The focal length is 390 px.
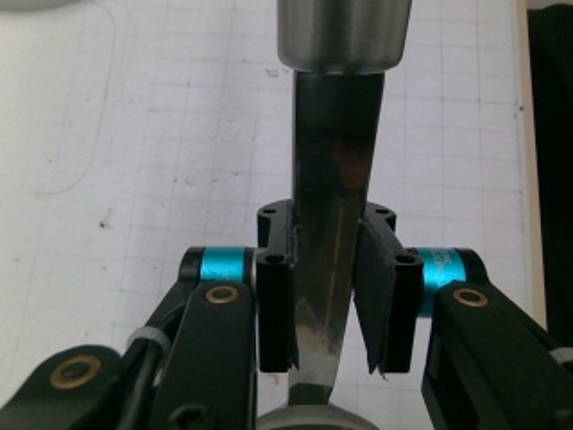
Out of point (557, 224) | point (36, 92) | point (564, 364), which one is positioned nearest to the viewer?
point (564, 364)

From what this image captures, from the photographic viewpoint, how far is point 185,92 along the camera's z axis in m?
0.259

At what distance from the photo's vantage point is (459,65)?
0.839 feet

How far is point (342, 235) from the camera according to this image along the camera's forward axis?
100 mm

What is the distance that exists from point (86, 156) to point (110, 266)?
2.93 inches

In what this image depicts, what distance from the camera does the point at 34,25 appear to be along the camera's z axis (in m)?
0.274

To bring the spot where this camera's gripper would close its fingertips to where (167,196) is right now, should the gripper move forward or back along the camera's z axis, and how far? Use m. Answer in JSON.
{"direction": "forward", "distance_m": 0.131}

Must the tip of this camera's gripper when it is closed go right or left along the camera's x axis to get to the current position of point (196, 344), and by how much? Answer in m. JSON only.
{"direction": "left", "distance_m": 0.023}

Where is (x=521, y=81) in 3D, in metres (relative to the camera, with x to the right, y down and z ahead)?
(0.153, -0.087, 0.252)

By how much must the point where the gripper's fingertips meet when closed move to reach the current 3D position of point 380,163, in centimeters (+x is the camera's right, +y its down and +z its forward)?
(5.0, -3.9, 13.0)

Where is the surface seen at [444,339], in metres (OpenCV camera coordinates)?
(0.028, 0.022, 0.068)

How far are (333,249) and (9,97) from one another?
0.273 m

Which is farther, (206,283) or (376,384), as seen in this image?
(376,384)

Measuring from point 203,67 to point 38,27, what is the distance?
0.126 meters

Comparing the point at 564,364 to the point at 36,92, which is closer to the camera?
the point at 564,364

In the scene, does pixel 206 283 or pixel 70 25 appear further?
pixel 70 25

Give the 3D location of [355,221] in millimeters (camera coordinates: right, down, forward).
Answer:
(17, 2, 98)

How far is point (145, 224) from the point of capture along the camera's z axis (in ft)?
0.791

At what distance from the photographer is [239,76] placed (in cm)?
26.0

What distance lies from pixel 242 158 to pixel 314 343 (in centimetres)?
14.8

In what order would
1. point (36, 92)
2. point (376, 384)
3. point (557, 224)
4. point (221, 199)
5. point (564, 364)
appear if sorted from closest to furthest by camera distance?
point (564, 364) < point (376, 384) < point (221, 199) < point (36, 92) < point (557, 224)

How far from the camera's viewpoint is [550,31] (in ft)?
1.237

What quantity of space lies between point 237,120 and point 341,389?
175mm

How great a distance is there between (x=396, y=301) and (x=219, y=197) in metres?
0.179

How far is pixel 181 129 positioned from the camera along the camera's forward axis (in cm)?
25.3

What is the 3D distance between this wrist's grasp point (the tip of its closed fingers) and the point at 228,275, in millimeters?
38

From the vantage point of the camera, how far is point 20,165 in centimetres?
25.3
